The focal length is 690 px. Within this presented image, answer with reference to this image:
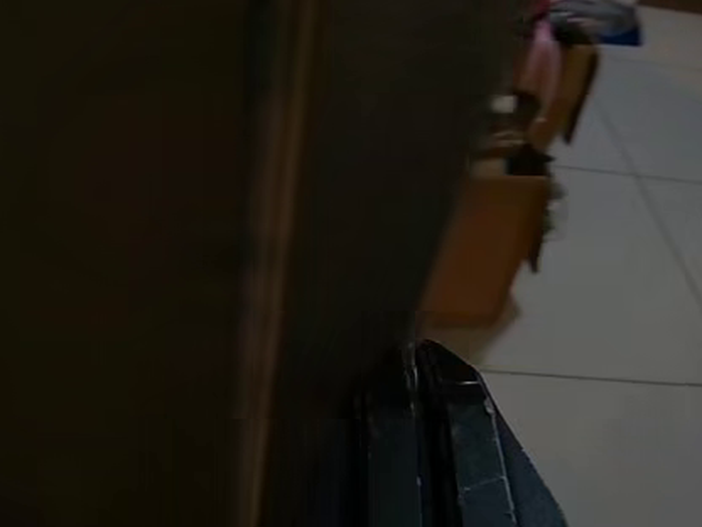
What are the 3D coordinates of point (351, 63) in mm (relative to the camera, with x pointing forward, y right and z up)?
(99, 0, 29)

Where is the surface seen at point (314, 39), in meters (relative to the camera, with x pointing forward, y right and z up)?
(0.101, -0.005, 0.033)

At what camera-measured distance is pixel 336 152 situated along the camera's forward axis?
0.099 metres

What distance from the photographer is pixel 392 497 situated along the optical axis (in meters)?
0.076

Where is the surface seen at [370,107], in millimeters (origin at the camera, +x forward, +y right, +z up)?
(95, 3, 22)

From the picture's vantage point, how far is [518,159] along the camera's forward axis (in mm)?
939

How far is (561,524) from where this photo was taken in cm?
7.3

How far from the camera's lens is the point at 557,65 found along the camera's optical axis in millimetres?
1091

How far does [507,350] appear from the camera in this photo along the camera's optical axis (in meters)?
1.049

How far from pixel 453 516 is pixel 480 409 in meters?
0.017

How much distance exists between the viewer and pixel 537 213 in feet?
3.004

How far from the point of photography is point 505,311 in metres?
1.110

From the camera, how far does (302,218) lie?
11.1cm
